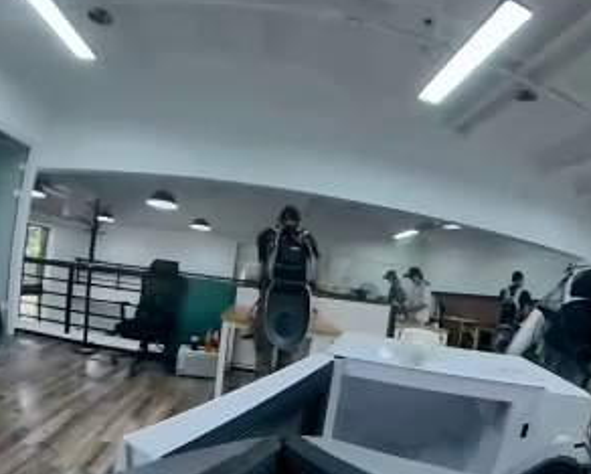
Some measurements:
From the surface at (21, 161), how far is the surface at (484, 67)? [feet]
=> around 18.0 feet
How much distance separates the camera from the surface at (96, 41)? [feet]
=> around 10.3 feet
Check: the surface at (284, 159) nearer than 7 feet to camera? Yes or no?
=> no
